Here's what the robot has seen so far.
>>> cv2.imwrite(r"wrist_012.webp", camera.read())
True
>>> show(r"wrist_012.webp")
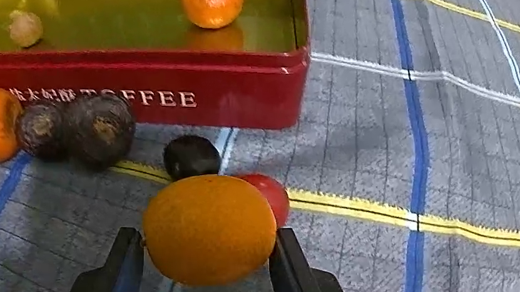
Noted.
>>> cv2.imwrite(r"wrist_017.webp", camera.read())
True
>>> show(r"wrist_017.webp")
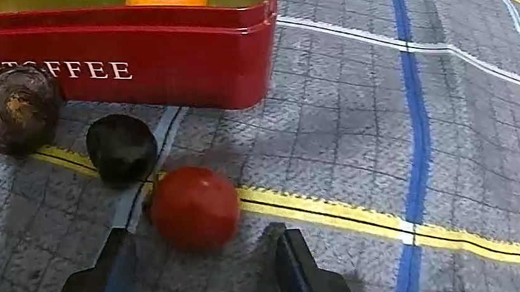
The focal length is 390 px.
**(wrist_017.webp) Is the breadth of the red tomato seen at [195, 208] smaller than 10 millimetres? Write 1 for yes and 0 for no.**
0

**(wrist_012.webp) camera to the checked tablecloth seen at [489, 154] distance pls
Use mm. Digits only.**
184

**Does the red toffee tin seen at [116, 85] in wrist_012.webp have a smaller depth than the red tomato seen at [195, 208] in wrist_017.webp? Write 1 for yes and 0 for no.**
0

